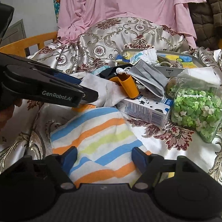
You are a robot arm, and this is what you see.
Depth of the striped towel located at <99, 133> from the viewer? Roughly 159 millimetres from the viewpoint.
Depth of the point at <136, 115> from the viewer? Roughly 241 millimetres from the viewpoint.
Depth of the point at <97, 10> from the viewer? Roughly 814 millimetres from the viewpoint.
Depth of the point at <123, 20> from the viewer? Roughly 621 millimetres from the viewpoint.
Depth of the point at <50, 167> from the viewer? Roughly 68 millimetres from the viewpoint.
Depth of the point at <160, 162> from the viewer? Roughly 80 millimetres from the viewpoint.
